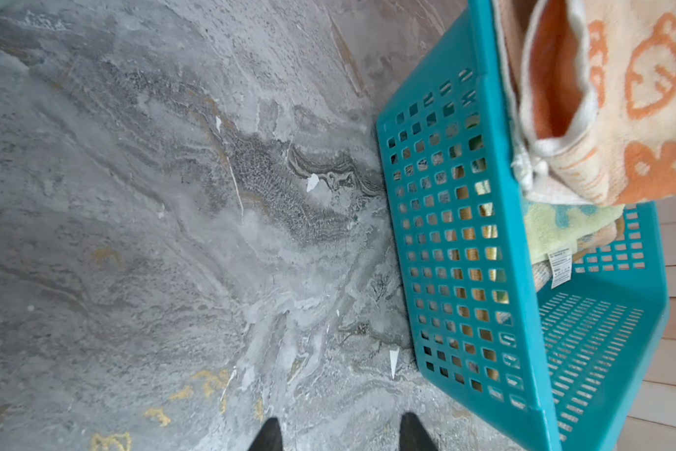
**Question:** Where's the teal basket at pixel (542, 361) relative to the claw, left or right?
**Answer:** right

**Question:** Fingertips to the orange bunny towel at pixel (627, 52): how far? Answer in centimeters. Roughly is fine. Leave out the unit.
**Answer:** 25

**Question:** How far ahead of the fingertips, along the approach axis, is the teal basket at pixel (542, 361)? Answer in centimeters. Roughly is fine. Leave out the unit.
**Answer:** 6

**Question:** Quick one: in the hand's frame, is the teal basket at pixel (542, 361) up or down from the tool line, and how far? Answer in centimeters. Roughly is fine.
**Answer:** down by 3

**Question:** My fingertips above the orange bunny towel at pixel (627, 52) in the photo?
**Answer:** no

